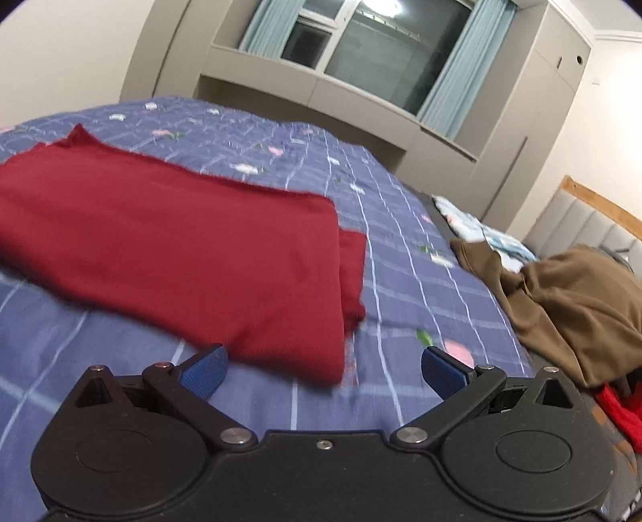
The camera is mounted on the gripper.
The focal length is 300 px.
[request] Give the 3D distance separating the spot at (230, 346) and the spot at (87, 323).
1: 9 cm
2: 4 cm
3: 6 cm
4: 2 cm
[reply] 1
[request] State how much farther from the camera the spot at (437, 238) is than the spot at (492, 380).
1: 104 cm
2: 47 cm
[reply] 2
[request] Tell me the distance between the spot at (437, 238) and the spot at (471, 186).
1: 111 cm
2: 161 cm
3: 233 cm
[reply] 2
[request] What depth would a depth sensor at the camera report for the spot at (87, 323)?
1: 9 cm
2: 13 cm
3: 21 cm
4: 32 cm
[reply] 2
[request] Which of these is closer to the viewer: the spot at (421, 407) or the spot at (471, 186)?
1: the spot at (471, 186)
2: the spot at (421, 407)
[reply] 2
